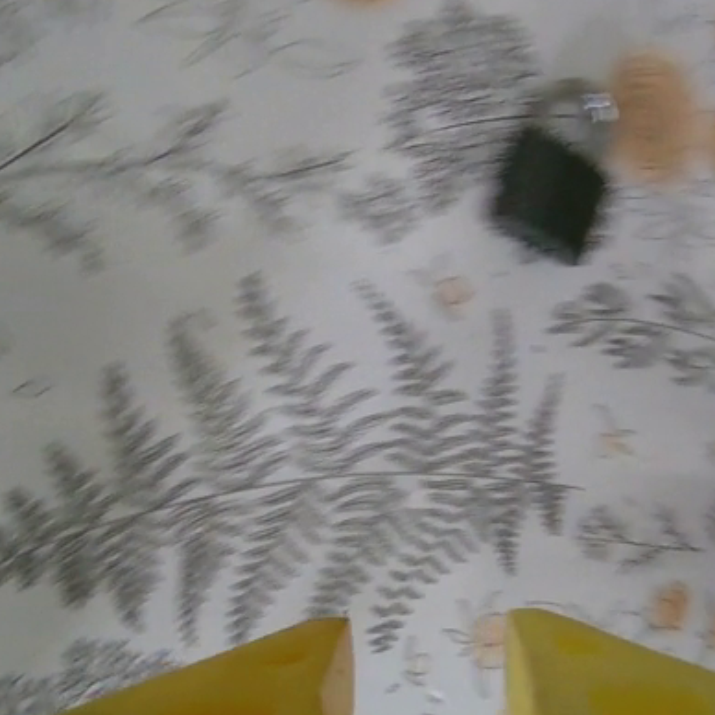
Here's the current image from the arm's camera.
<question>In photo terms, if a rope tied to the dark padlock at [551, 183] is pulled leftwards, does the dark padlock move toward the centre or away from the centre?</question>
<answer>Toward the centre</answer>
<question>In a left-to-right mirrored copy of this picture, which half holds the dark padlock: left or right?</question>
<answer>Left</answer>
